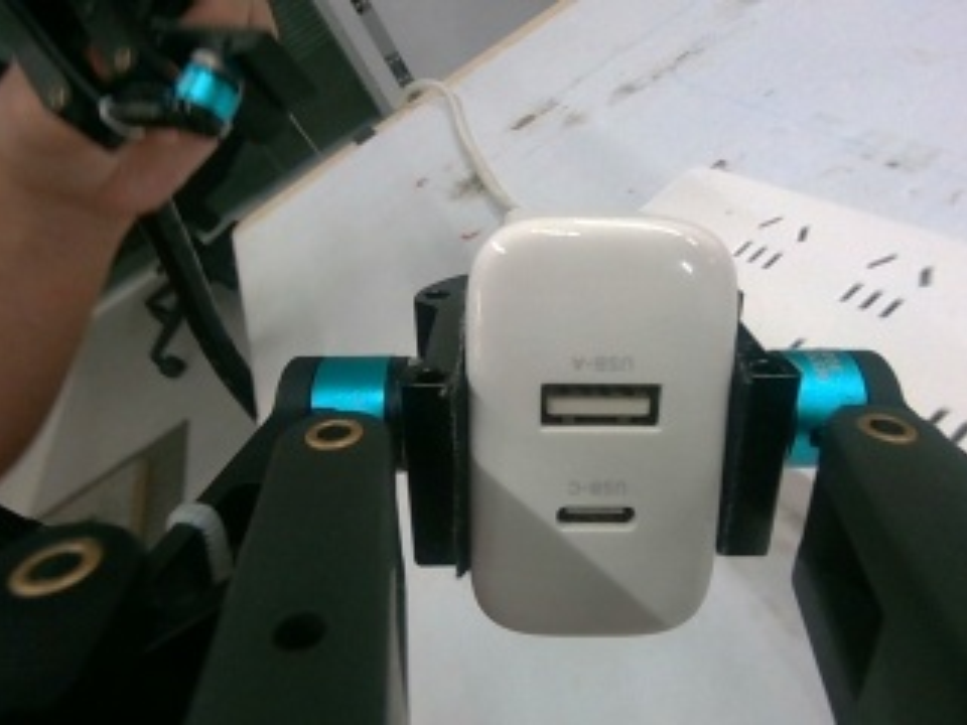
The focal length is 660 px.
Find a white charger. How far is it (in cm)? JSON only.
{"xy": [602, 294], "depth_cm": 8.5}
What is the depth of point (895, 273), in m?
0.186
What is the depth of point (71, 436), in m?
2.016
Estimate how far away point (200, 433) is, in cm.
167.8
